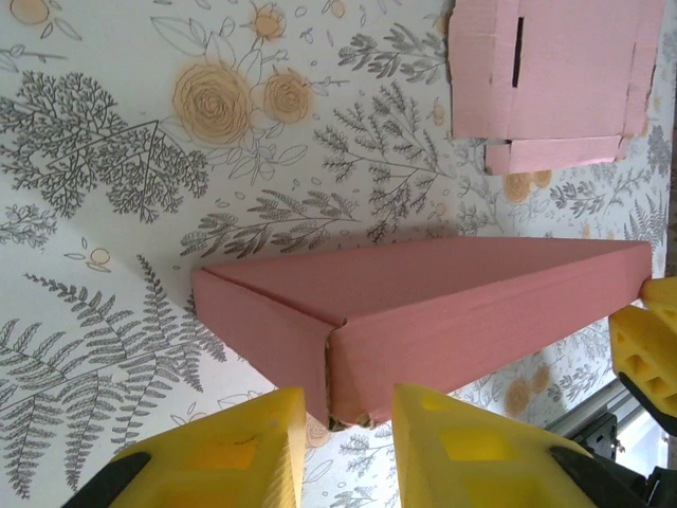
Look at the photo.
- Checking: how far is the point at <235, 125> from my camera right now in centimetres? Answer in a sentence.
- It's roughly 21 centimeters from the lens.
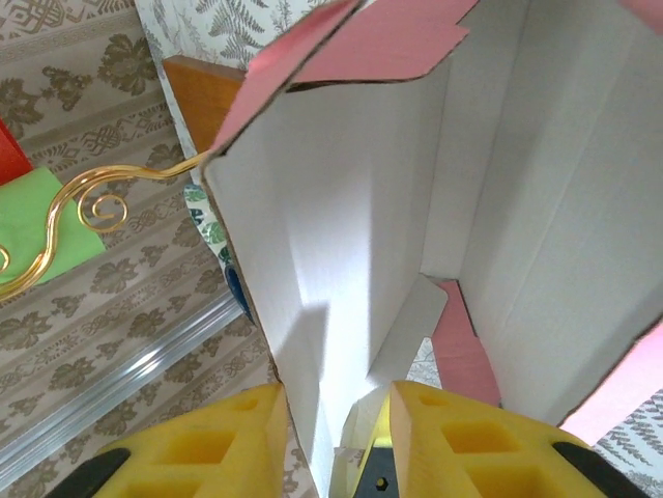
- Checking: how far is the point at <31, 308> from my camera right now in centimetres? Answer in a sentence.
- It's roughly 54 centimeters from the lens.
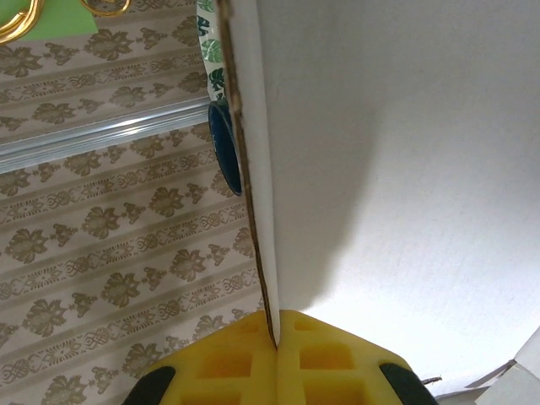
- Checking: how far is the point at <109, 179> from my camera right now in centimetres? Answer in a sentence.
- It's roughly 69 centimeters from the lens.
